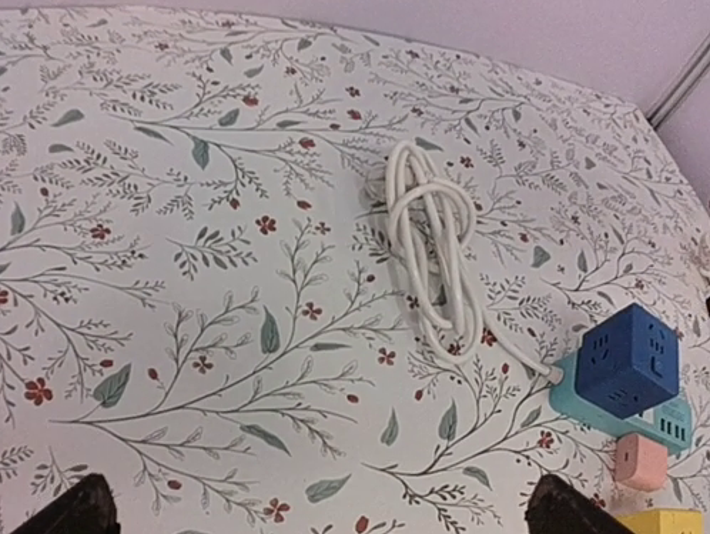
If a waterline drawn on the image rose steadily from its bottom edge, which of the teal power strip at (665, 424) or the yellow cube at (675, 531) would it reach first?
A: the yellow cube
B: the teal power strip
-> A
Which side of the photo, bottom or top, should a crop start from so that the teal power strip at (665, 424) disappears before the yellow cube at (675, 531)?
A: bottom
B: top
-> B
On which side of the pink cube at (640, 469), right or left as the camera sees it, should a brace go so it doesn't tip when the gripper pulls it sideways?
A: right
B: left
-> B
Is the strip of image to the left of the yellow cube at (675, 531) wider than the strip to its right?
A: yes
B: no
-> A
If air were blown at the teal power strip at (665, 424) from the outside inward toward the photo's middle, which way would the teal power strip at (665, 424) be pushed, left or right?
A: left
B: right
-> A
